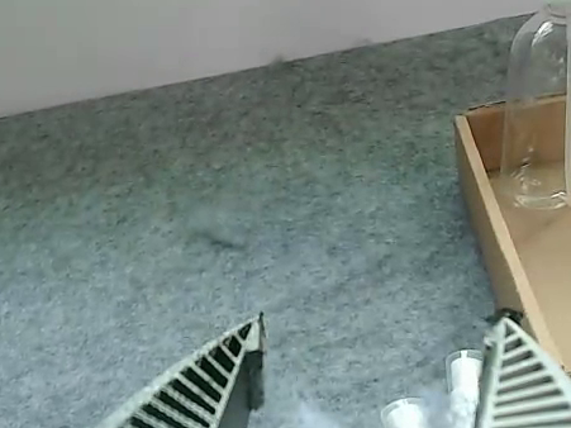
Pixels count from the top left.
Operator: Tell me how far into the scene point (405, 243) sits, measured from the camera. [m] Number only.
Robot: 0.295
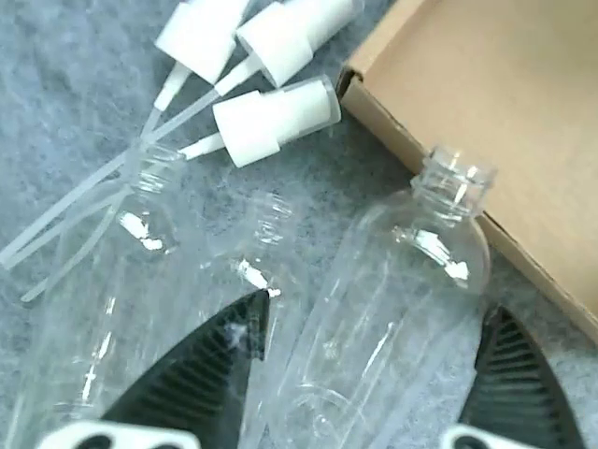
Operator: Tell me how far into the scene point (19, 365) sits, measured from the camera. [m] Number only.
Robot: 0.168
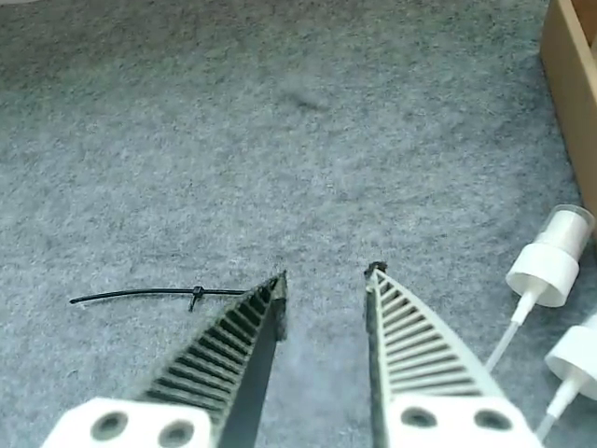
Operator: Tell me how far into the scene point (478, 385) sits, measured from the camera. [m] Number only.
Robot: 0.084
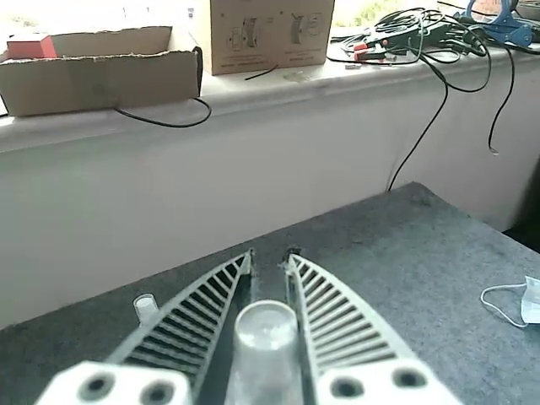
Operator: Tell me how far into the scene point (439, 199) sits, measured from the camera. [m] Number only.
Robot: 0.757
